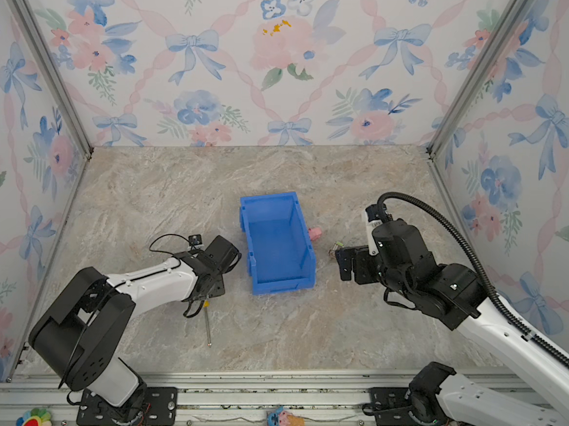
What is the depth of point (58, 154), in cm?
110.0
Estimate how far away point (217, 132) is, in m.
1.215
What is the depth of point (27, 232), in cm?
92.8
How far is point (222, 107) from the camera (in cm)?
113.6
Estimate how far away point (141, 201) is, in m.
1.091
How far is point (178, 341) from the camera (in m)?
0.841
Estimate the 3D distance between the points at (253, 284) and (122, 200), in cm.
49.1
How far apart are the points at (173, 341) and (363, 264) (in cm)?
47.3
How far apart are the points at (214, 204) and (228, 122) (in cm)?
28.0
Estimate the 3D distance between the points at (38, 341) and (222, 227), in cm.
61.4
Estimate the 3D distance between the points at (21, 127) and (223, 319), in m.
0.690
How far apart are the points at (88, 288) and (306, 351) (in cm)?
55.4
